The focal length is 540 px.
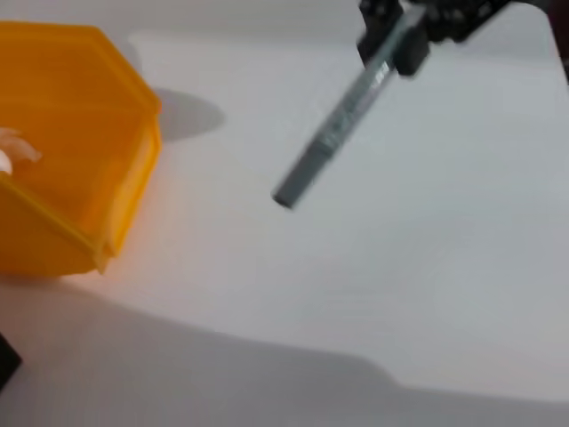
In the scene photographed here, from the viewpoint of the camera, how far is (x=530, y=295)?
1.221 ft

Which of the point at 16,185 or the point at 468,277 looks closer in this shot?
the point at 16,185

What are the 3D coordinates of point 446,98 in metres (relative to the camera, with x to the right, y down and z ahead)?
(0.155, -0.108, 0.502)

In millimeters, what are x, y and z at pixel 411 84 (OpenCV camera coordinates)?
(125, -124, 513)

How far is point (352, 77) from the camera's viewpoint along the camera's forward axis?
519mm

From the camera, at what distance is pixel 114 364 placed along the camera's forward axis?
330 millimetres

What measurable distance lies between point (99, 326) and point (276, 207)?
5.98 inches

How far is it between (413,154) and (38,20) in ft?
1.344

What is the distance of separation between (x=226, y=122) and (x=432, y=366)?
265 mm

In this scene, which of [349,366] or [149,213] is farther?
[149,213]

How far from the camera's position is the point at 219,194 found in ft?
1.388

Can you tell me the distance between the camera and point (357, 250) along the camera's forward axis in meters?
0.392

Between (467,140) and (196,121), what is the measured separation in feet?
0.771

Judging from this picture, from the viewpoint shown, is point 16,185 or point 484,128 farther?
point 484,128

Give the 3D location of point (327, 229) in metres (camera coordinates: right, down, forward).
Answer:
(0.037, 0.010, 0.404)

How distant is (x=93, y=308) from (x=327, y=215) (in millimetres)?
178

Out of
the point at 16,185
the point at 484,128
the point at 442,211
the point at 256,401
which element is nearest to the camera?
the point at 16,185

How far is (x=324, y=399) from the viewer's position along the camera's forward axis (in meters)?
0.320

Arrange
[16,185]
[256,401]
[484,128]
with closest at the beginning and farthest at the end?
1. [16,185]
2. [256,401]
3. [484,128]

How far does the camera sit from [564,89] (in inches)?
20.19

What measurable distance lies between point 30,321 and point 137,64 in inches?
10.95

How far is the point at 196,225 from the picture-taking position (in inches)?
15.84

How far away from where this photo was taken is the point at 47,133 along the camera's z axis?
0.412 meters
